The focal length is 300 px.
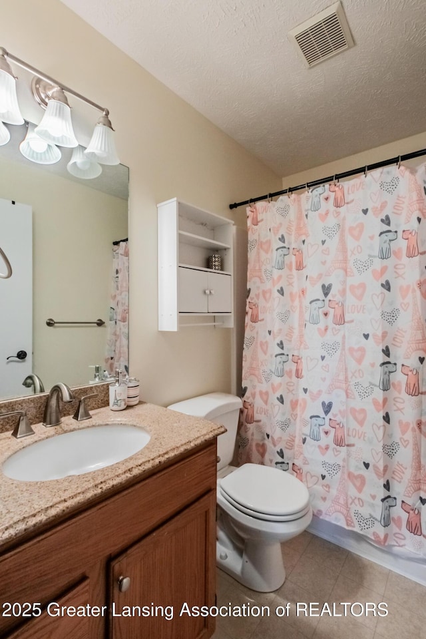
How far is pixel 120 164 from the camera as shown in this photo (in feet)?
4.39

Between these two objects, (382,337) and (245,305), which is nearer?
(382,337)

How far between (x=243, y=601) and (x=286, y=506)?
50 cm

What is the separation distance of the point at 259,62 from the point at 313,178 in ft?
3.72

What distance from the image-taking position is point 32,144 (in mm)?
1060

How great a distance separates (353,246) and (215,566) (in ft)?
5.00

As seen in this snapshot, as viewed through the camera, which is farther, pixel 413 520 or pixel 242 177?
pixel 242 177

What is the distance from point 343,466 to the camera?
5.16 ft

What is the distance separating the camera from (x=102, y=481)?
2.29 ft

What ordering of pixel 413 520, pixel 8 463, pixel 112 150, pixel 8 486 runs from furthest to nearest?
1. pixel 413 520
2. pixel 112 150
3. pixel 8 463
4. pixel 8 486

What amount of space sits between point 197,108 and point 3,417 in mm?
1807

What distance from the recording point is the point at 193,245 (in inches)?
67.6

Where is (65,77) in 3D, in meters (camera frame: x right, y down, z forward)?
(-0.57, -0.94, 1.16)

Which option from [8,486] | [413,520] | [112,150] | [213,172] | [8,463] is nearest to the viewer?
[8,486]

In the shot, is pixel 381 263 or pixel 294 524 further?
pixel 381 263

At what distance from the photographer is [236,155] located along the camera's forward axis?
6.65 ft

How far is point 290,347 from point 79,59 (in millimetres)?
1680

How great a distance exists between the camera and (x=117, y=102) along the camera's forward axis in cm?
133

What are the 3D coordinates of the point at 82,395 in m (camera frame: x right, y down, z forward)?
(-0.52, 0.30, 1.18)

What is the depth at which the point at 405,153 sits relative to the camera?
197 cm

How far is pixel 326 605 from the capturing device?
51.1 inches

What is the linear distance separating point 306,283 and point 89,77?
1.40m

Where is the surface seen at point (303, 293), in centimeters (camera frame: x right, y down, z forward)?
(52, -15, 172)
